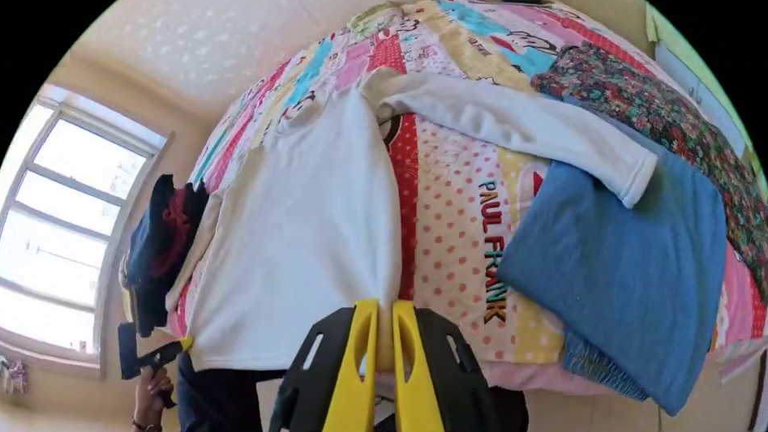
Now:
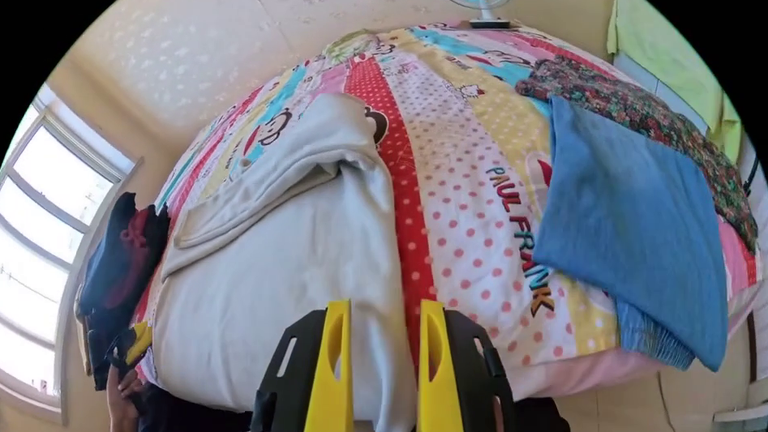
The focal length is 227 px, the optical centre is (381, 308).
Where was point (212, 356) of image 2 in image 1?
[252, 325]
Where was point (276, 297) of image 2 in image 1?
[302, 286]
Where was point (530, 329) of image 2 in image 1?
[480, 333]
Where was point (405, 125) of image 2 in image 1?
[416, 125]
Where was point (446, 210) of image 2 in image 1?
[435, 225]
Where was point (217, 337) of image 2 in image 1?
[256, 311]
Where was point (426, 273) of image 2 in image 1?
[410, 279]
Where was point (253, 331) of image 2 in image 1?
[284, 310]
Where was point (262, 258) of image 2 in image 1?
[291, 251]
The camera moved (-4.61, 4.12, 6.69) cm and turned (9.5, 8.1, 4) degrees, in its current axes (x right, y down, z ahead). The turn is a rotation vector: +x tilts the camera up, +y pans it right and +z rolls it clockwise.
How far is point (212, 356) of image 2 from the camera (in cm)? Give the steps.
In image 1: (252, 325)
Lens distortion: too large to triangulate
Depth by eye ≈ 25.3 cm
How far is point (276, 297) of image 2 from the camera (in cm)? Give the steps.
In image 1: (302, 286)
Lens distortion: small
Without the rotation = (302, 286) rotated by (-9.5, -8.1, -4) degrees = (264, 331)
Shift in y = 331 - 297 = 34 px
Pixels from centre = 331 - 308 = 23 px
Depth = (focal length * move down - pixels from centre * move ahead) / shift = (227 * 4.12 - 23 * 6.69) / 34 = (935.24 - 153.87) / 34 = 781.37 / 34 = 23.0 cm
